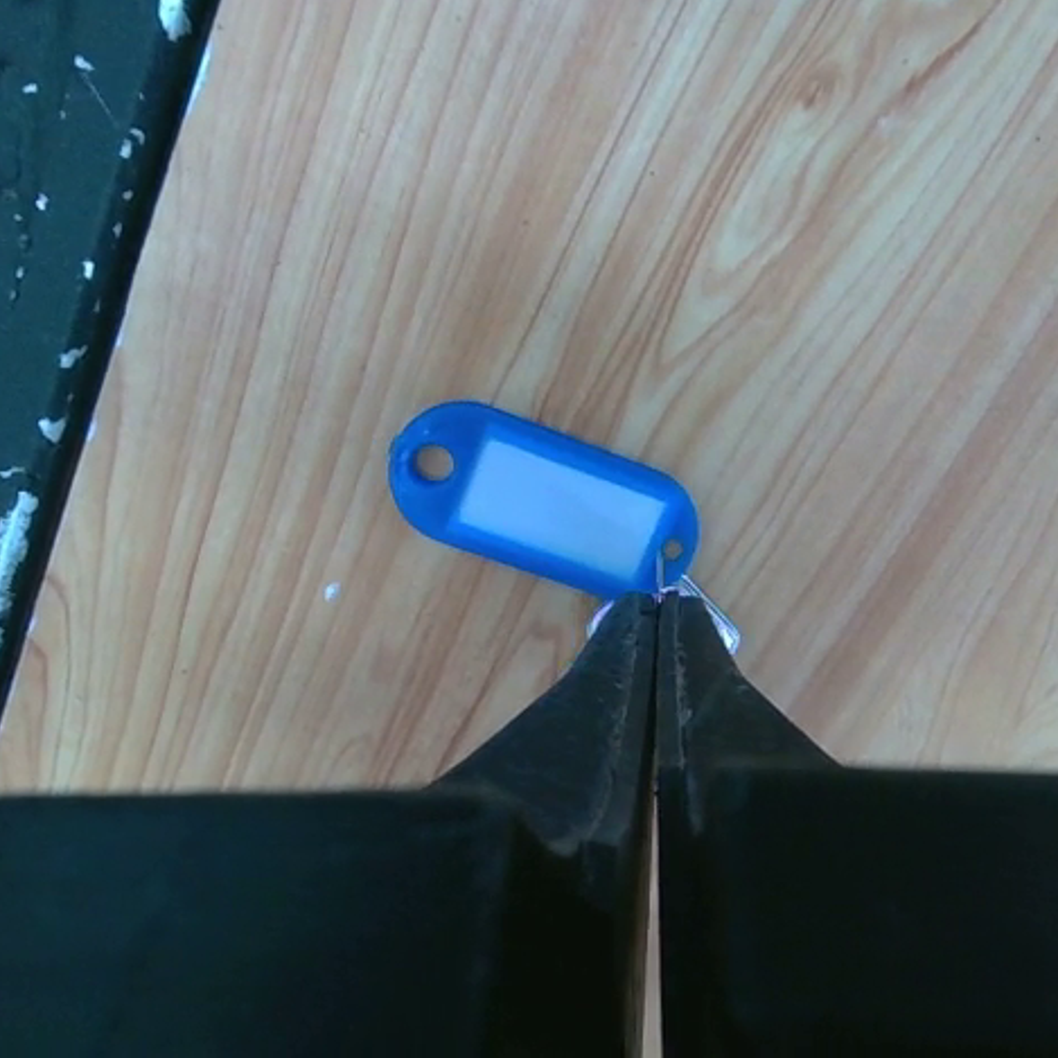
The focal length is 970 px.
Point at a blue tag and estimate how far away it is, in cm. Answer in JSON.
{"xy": [522, 495], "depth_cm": 14.3}
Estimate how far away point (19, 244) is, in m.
0.125
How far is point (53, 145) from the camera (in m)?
0.121
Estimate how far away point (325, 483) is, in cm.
14.5
